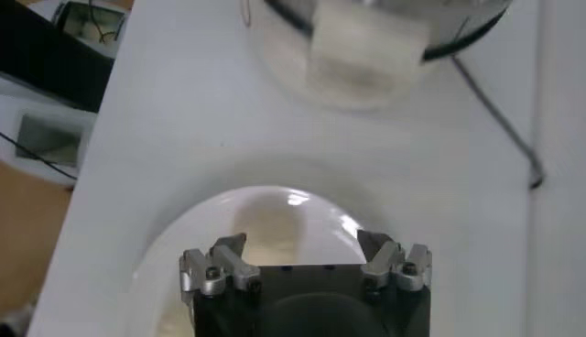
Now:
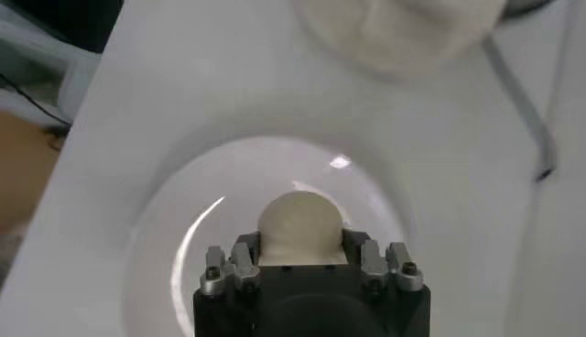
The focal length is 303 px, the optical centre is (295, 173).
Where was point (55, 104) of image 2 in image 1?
[74, 165]
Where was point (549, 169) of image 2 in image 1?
[543, 181]
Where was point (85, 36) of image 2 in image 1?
[96, 101]
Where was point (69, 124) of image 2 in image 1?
hidden
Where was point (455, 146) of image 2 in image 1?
[437, 171]
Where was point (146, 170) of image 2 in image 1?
[139, 233]
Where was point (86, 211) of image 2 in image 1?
[89, 277]
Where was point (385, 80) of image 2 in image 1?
[358, 116]
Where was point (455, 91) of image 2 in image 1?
[430, 116]
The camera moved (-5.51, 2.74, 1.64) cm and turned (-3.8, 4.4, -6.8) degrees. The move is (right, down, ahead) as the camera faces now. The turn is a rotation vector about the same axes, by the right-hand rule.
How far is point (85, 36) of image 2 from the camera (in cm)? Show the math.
In image 1: (96, 101)
Lens distortion: small
With the camera's turn undone = (96, 101) rotated by (3.8, -4.4, 6.8) degrees = (68, 48)
Shift in x = 68 - 85 = -17 px
Pixels from centre = 68 - 295 = -227 px
Depth = (focal length * move right - pixels from centre * move ahead) / shift = (303 * (-5.51) - (-227) * 1.64) / (-17) = (-1669.53 - (-372.28)) / (-17) = -1297.25 / (-17) = 76.3 cm
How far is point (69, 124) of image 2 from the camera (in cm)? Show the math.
In image 1: hidden, so can't triangulate
Depth by eye ~ 79.3 cm
